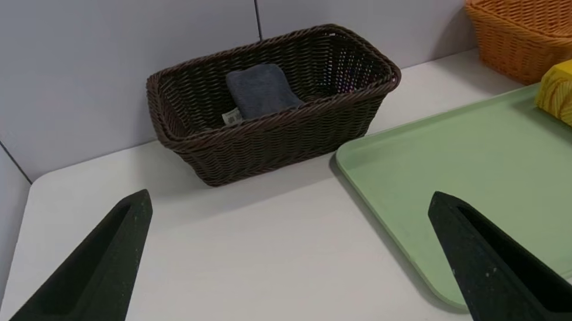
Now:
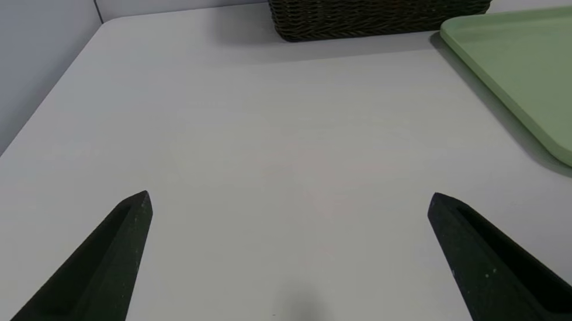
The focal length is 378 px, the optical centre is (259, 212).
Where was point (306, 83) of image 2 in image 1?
[237, 241]
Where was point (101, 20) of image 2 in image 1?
[29, 180]
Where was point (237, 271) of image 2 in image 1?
out of view
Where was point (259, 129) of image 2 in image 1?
[209, 307]
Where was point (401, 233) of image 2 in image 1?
out of view
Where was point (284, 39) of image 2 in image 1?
[207, 184]
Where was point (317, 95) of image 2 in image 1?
[249, 254]
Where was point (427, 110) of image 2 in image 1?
[340, 256]
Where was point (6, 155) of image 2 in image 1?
out of view
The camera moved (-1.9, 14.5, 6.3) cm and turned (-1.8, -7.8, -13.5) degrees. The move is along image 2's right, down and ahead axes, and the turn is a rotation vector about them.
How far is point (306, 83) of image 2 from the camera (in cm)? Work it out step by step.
Match in image 1: (237, 241)
Lens distortion: small
Without the rotation = (237, 241) rotated by (1.8, 7.8, 13.5) degrees = (283, 229)
Parallax in y = 229 - 83 = 146 px
Pixels from centre = 229 - 212 = 17 px
Depth = (focal length * move down - pixels from centre * move ahead) / parallax = (378 * 14.5 - 17 * 6.3) / 146 = (5481 - 107.1) / 146 = 5373.9 / 146 = 36.8 cm
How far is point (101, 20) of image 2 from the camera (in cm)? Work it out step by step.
Match in image 1: (29, 180)
Lens distortion: small
Without the rotation = (29, 180) rotated by (1.8, 7.8, 13.5) degrees = (107, 127)
Parallax in y = 127 - 20 = 107 px
Pixels from centre = 127 - 212 = -85 px
Depth = (focal length * move down - pixels from centre * move ahead) / parallax = (378 * 14.5 - (-85) * 6.3) / 107 = (5481 - (-535.5)) / 107 = 6016.5 / 107 = 56.2 cm
